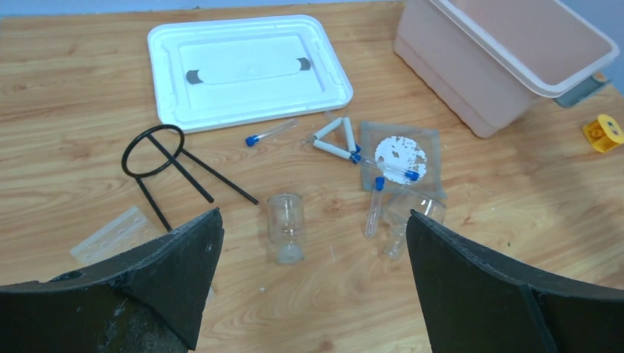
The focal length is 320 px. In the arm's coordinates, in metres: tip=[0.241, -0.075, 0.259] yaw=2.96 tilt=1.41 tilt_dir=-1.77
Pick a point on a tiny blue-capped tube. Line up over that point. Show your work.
Tiny blue-capped tube: pixel (289, 124)
Spot straight below the gripper: (281, 301)
Gap right in the picture ≈ -0.005 m, after correcting for the viewing angle (in raw pixels, the point is right of the landing spot)
Gap up in the picture ≈ 0.251 m
Picture right, in the arm's axes = (cos(yaw), sin(yaw)) = (cos(2.96), sin(2.96)) = (-0.984, 0.181)
Picture up, in the arm's axes = (-sin(yaw), cos(yaw)) = (-0.181, -0.984)
Move = gap right × picture right + gap up × picture up = -0.005 × (-0.984, 0.181) + 0.251 × (-0.181, -0.984) = (-0.041, -0.248) m
Target = tip + move = (0.241, -0.075) + (-0.041, -0.248) = (0.200, -0.323) m
Length of the move = √((-0.041)² + (-0.248)²) = 0.251 m
Lined up already (within 0.02 m)? 0.251 ≥ 0.02, so no
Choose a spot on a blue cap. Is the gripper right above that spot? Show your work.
Blue cap: pixel (380, 179)
Spot straight below the gripper: (281, 301)
Gap right in the picture ≈ 0.123 m
Gap up in the picture ≈ 0.160 m
Picture right, in the arm's axes = (cos(yaw), sin(yaw)) = (cos(2.96), sin(2.96)) = (-0.984, 0.181)
Picture up, in the arm's axes = (-sin(yaw), cos(yaw)) = (-0.181, -0.984)
Move = gap right × picture right + gap up × picture up = 0.123 × (-0.984, 0.181) + 0.160 × (-0.181, -0.984) = (-0.150, -0.135) m
Target = tip + move = (0.241, -0.075) + (-0.150, -0.135) = (0.091, -0.210) m
Length of the move = √((-0.150)² + (-0.135)²) = 0.202 m
Lined up (within 0.02 m)? 0.202 ≥ 0.02, so no
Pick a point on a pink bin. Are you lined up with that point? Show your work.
Pink bin: pixel (499, 53)
Spot straight below the gripper: (281, 301)
Gap right in the picture ≈ 0.259 m
Gap up in the picture ≈ 0.297 m
Picture right, in the arm's axes = (cos(yaw), sin(yaw)) = (cos(2.96), sin(2.96)) = (-0.984, 0.181)
Picture up, in the arm's axes = (-sin(yaw), cos(yaw)) = (-0.181, -0.984)
Move = gap right × picture right + gap up × picture up = 0.259 × (-0.984, 0.181) + 0.297 × (-0.181, -0.984) = (-0.309, -0.245) m
Target = tip + move = (0.241, -0.075) + (-0.309, -0.245) = (-0.068, -0.320) m
Length of the move = √((-0.309)² + (-0.245)²) = 0.394 m
Lined up (within 0.02 m)? 0.394 ≥ 0.02, so no
